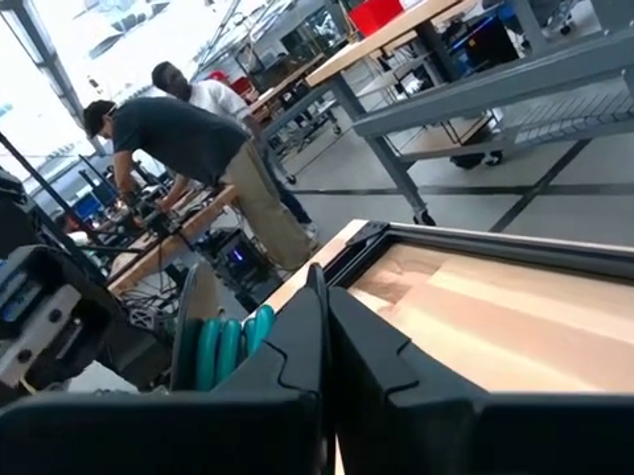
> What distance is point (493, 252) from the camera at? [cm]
about 49.4cm
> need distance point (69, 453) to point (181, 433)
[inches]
about 0.4in
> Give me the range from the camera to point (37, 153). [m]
about 4.245m
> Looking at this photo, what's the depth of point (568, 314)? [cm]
about 37.9cm
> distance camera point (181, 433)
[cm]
about 3.3cm
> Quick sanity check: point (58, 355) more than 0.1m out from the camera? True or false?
true
